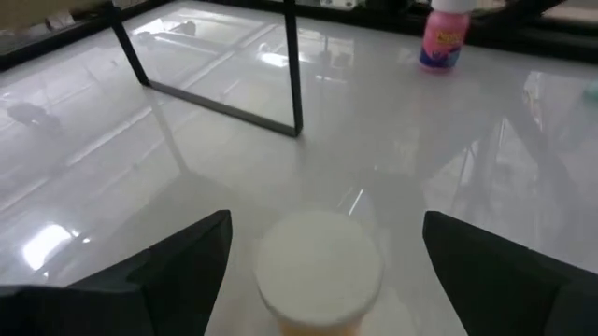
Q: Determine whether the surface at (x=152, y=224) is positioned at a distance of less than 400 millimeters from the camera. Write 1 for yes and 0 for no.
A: 1
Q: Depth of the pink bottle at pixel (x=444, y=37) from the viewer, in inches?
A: The pink bottle at pixel (x=444, y=37) sits about 11.3 inches away.
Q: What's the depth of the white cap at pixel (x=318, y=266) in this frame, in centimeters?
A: Depth: 10.5 centimeters.
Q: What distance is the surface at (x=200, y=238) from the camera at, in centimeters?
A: It's 8.1 centimeters away.
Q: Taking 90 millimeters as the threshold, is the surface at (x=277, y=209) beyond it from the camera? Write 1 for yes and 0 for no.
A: 1
